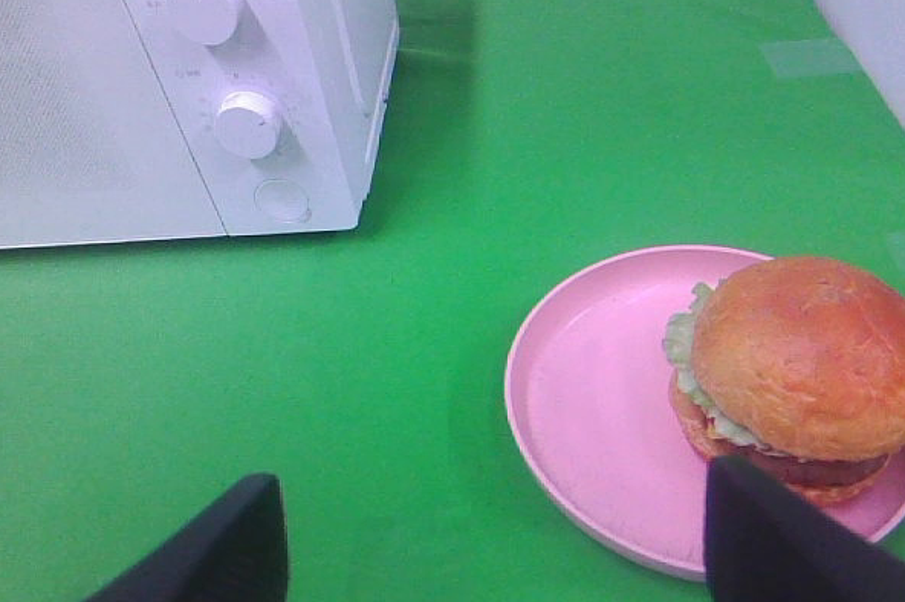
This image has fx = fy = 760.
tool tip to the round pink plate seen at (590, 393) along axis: 11.1 inches
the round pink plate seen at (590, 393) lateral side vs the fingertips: right
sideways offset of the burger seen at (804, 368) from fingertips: right: 5.4 inches
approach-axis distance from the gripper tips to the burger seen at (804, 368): 7.4 inches
